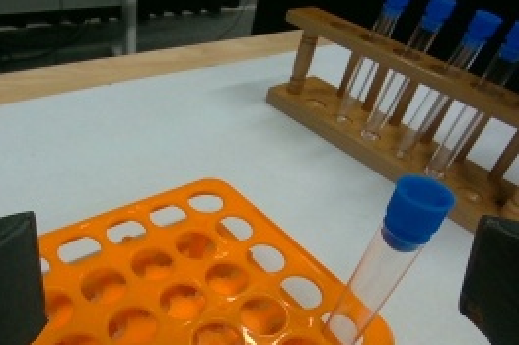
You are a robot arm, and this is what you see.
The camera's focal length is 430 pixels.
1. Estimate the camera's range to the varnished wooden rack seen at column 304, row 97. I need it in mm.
Depth: 396 millimeters.
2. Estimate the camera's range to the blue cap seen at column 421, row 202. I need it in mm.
Depth: 119 millimeters.
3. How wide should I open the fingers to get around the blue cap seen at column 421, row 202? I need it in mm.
That'd be about 15 millimeters.
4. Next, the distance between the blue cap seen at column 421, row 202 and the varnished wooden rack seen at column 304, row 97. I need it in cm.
My estimate is 29.7 centimeters.
